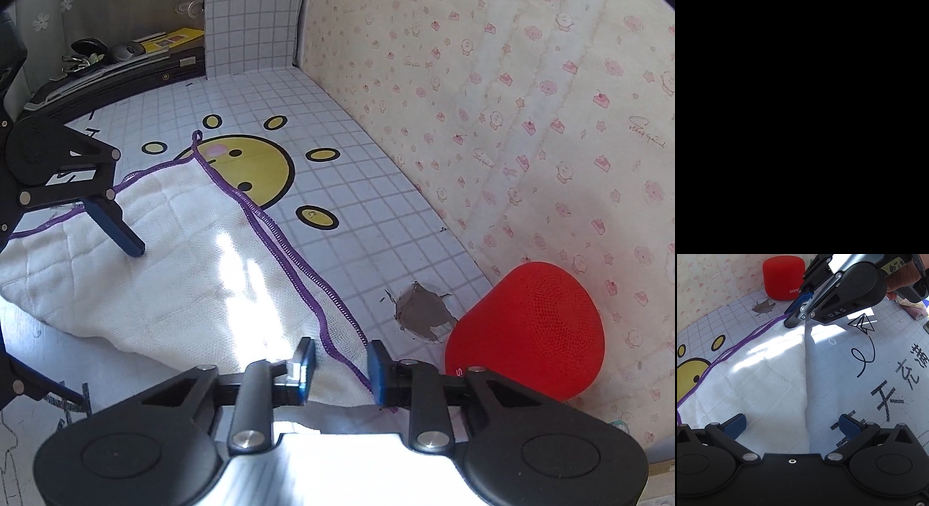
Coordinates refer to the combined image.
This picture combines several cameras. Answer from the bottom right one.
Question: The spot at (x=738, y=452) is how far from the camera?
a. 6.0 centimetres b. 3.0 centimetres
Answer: a.

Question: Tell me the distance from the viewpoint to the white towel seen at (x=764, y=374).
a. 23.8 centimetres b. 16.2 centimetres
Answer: b.

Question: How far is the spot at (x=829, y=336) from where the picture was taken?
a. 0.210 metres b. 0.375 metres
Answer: a.

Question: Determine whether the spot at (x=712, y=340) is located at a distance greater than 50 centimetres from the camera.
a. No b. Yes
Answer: a.

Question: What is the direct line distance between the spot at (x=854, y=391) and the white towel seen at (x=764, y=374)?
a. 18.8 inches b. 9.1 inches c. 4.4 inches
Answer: c.

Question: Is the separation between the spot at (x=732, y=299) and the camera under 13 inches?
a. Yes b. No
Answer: a.

